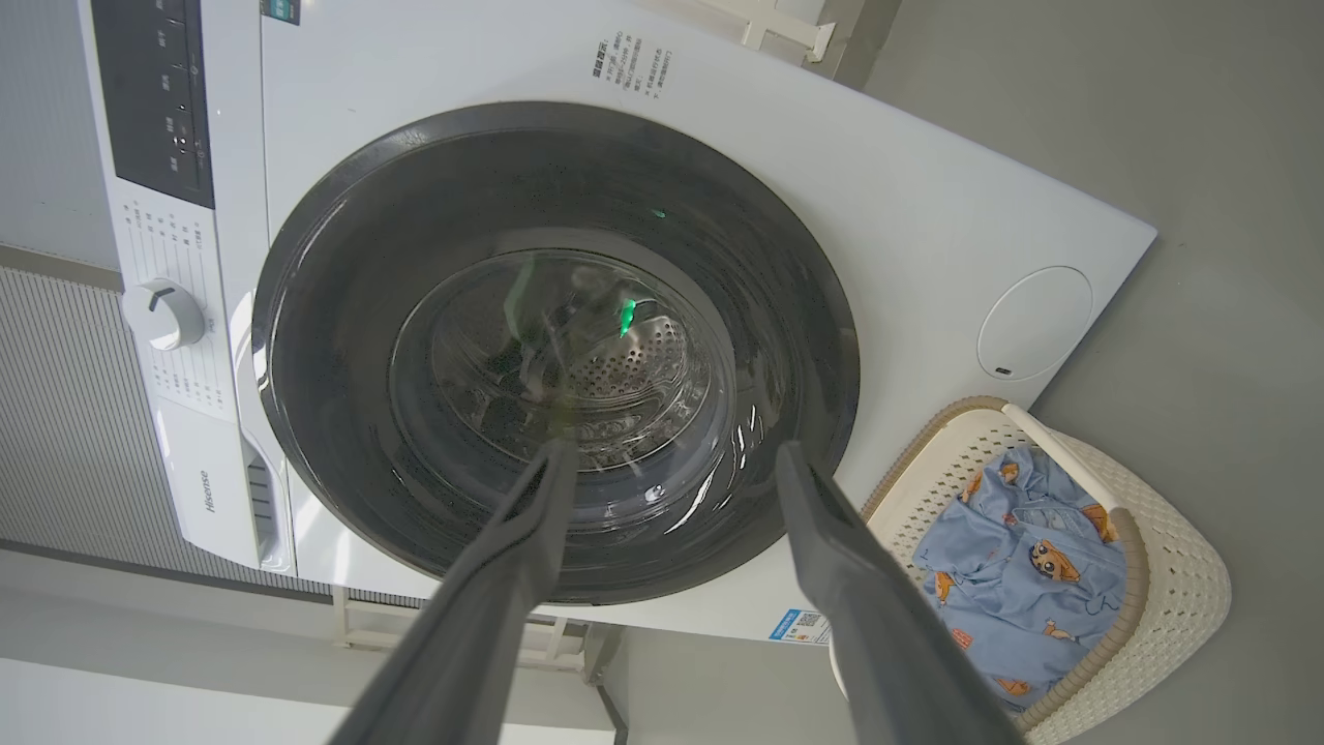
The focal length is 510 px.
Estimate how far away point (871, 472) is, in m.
0.48
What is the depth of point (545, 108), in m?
0.28
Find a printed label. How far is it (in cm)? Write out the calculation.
Location: (632, 63)
Endpoints: (595, 51), (666, 75)
Size in the image = √((666 − 595)² + (75 − 51)²) = 75 px
Physical size ≈ 4.4 cm
Distance from the camera = focal length × physical size ÷ size in the image = 510 × 4.4 ÷ 75 = 29.9 cm
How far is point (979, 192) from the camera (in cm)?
35.0
